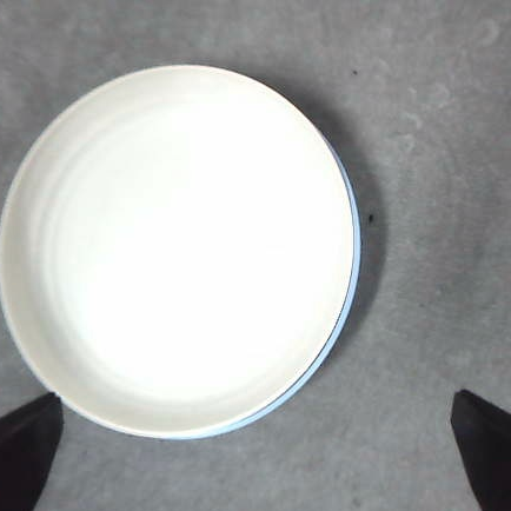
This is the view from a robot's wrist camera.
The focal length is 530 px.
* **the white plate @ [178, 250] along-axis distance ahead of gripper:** 19.9 centimetres
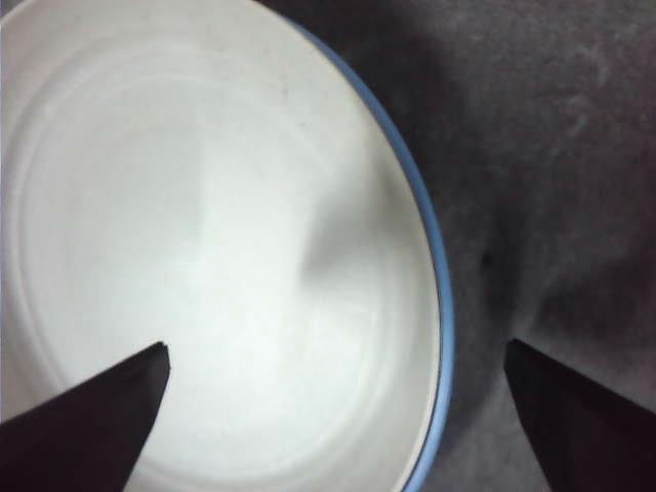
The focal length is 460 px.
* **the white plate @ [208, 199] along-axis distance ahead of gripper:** 6.1 centimetres
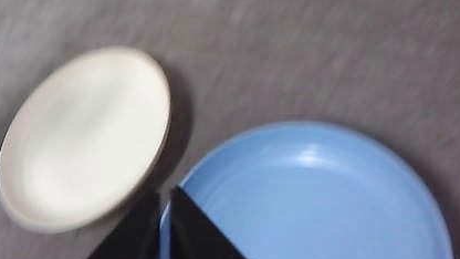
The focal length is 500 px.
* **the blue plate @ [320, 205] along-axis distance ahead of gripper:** 20.0 centimetres
